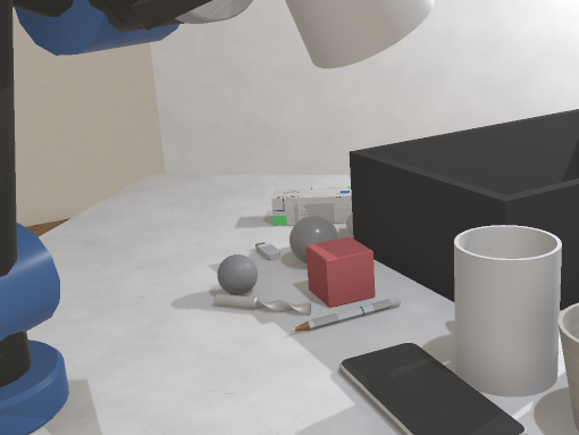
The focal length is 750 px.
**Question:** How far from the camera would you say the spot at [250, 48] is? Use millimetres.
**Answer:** roughly 1306 mm

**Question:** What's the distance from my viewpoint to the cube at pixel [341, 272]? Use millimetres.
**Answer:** roughly 737 mm

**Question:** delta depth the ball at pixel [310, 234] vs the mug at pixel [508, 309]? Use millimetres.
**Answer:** roughly 279 mm

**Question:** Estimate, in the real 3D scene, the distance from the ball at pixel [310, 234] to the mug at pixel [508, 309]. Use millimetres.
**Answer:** roughly 314 mm

